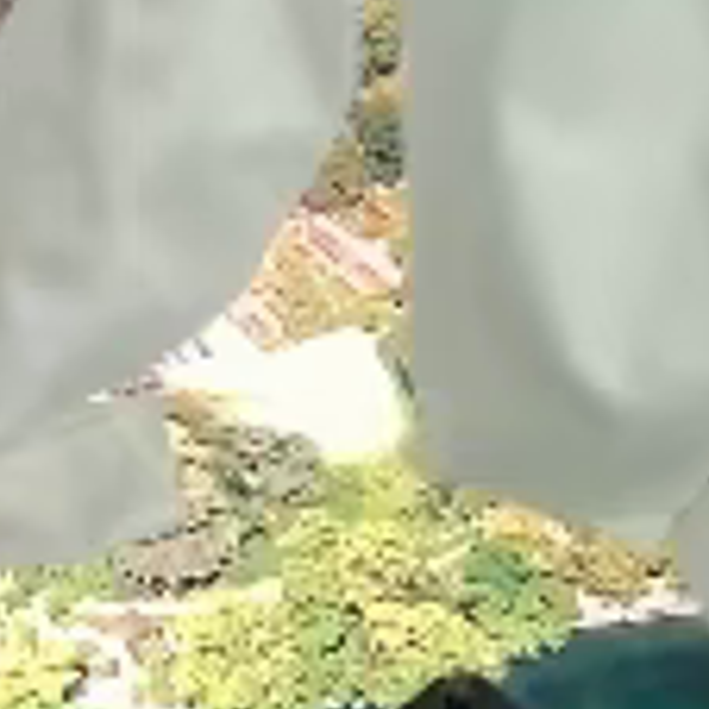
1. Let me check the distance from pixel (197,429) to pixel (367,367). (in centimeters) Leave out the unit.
8.4
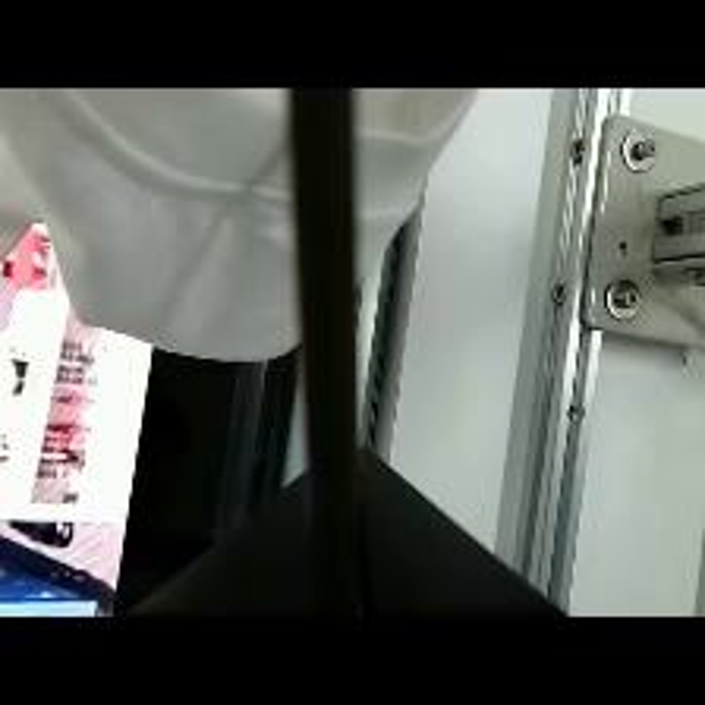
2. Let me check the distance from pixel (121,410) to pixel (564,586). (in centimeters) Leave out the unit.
21.2
